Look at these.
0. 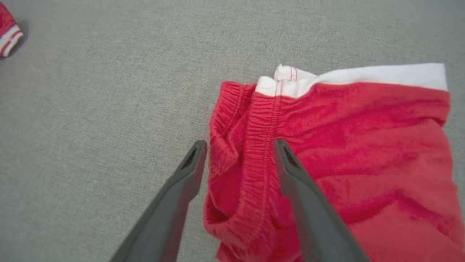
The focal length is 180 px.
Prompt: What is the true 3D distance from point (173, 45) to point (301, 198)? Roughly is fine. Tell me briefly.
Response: Straight line: 199 mm.

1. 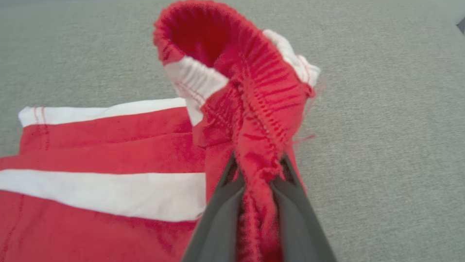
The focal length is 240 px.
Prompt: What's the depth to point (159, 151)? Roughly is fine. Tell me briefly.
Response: Looks like 182 mm.

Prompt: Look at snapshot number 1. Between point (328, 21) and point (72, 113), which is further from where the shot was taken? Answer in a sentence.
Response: That would be point (328, 21).

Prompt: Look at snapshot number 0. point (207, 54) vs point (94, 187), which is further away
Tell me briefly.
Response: Point (207, 54).

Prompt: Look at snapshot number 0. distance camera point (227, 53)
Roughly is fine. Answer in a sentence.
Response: The depth is 190 mm.

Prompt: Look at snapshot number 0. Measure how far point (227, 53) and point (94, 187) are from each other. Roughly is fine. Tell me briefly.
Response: 182 mm or so.

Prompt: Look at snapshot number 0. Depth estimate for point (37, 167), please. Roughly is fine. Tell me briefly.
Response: Approximately 171 mm.

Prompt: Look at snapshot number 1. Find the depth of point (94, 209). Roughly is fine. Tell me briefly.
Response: About 165 mm from the camera.

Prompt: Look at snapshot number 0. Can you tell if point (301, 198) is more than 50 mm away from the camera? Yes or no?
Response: yes

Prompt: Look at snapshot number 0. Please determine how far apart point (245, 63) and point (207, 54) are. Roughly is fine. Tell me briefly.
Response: Estimated: 43 mm.

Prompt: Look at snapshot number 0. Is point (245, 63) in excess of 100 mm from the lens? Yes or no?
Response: yes

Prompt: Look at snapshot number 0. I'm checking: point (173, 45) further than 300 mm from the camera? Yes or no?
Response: no

